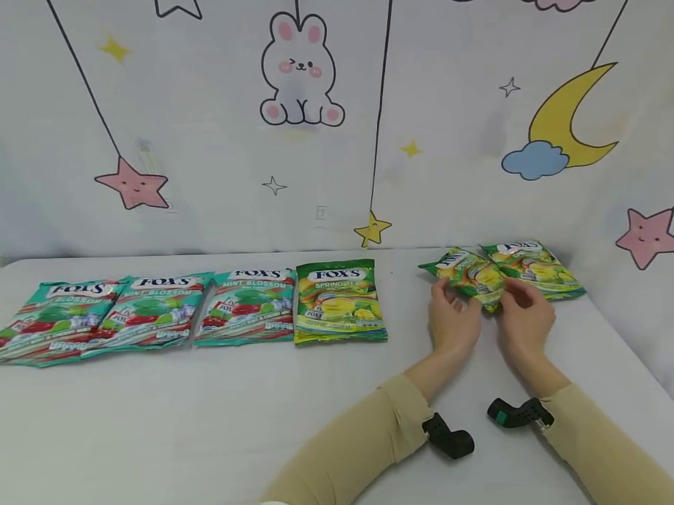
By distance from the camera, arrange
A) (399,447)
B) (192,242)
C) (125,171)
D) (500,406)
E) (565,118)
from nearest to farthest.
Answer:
(399,447), (500,406), (565,118), (125,171), (192,242)

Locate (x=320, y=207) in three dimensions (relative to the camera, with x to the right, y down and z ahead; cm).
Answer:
(-2.7, -8.6, 60.1)

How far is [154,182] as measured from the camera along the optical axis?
55.1cm

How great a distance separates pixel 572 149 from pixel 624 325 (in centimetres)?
31.9

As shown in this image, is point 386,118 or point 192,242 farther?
point 192,242

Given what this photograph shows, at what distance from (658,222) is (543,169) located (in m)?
0.181

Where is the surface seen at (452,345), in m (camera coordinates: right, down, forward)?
(0.147, 0.132, 0.424)

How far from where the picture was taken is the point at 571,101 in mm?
461

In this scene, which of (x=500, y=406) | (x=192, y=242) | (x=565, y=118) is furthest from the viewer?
(x=192, y=242)

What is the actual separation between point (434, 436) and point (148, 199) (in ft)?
1.814

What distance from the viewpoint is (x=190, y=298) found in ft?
1.755

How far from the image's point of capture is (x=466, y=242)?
66.6 cm

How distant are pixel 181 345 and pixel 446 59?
548 mm

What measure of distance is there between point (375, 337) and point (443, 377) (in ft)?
0.400

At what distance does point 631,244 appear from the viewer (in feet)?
1.599

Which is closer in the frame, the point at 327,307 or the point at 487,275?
the point at 327,307

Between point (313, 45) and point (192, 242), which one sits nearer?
point (313, 45)

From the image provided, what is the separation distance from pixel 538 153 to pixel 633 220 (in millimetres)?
181

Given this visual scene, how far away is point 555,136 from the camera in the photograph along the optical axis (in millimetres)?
502

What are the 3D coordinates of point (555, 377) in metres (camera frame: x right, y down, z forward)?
(0.272, 0.173, 0.404)

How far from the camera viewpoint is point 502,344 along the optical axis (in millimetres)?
470

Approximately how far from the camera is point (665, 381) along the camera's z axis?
0.453 meters

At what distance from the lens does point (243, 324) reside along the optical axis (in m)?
0.500
